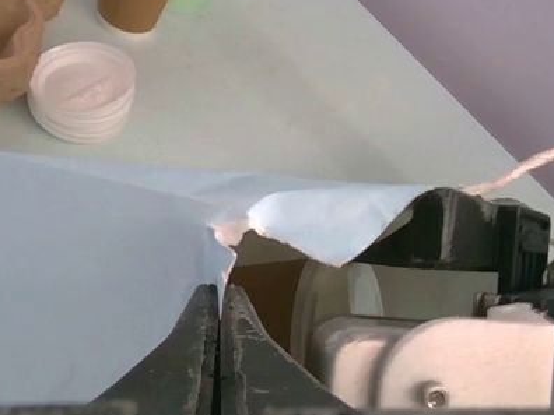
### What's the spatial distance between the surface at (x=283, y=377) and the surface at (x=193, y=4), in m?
0.690 m

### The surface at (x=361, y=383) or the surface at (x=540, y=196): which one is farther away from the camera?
The surface at (x=540, y=196)

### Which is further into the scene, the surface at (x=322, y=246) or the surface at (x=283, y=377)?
The surface at (x=322, y=246)

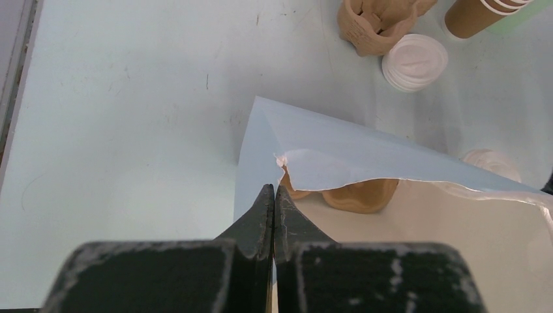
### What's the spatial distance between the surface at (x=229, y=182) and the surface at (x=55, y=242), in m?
0.231 m

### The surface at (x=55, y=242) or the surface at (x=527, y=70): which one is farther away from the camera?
The surface at (x=527, y=70)

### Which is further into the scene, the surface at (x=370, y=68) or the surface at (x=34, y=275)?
The surface at (x=370, y=68)

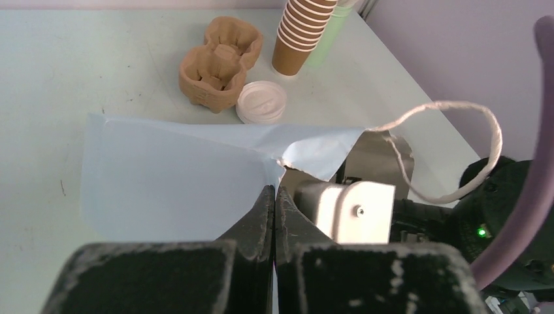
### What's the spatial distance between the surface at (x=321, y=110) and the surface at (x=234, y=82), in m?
0.220 m

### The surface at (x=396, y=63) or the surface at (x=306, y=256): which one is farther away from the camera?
The surface at (x=396, y=63)

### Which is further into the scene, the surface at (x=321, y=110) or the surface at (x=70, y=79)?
The surface at (x=321, y=110)

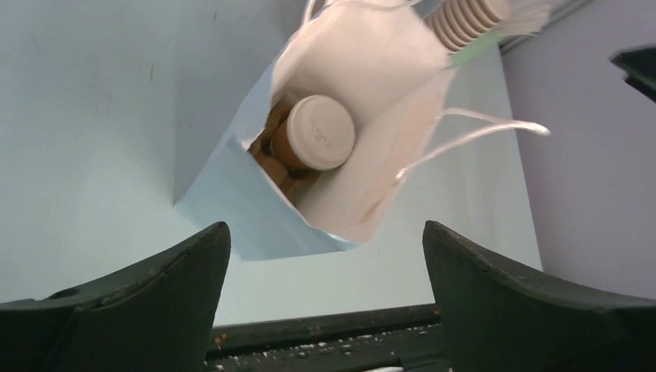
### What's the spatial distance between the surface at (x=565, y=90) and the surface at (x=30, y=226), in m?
1.087 m

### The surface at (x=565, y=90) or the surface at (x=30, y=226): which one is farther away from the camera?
The surface at (x=565, y=90)

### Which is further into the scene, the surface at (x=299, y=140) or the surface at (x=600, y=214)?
The surface at (x=600, y=214)

